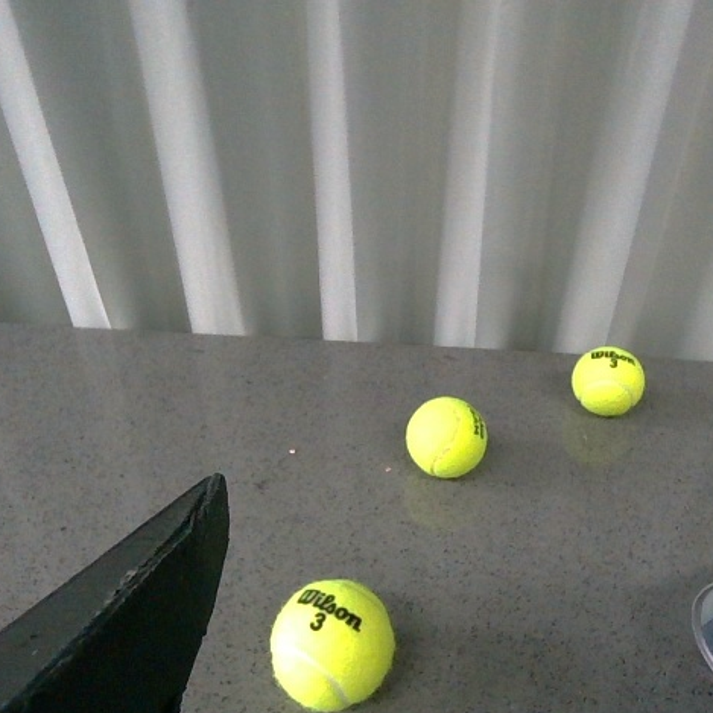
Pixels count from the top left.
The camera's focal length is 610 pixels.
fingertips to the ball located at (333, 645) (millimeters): 243
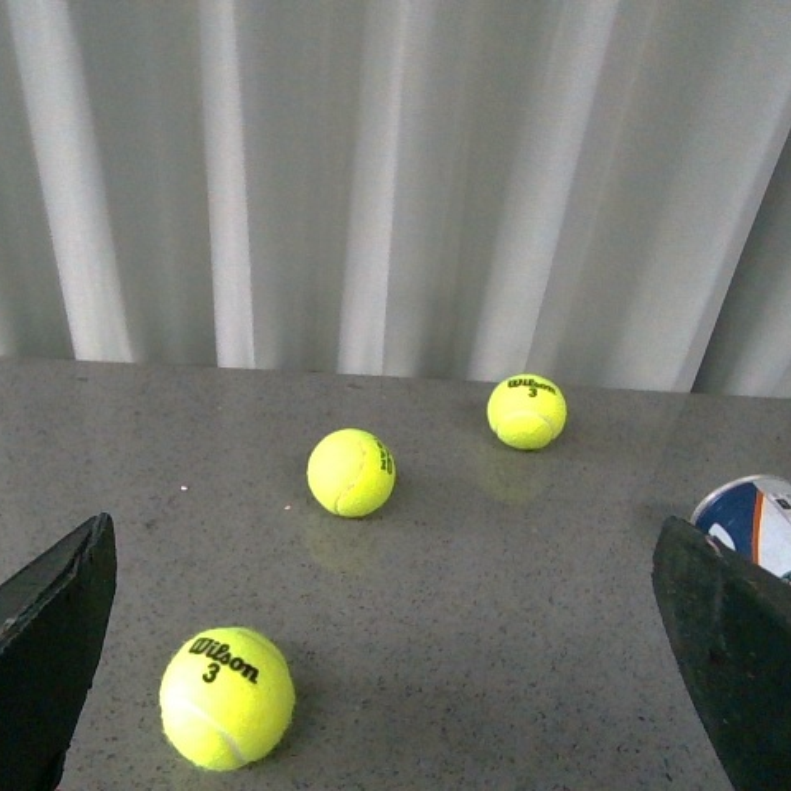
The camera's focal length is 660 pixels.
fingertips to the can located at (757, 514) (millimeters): 330
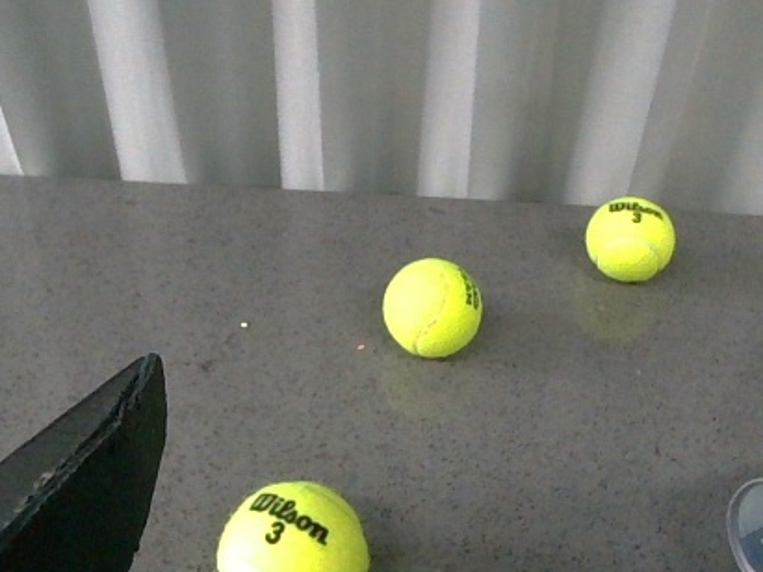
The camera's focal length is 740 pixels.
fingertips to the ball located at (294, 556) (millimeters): 242
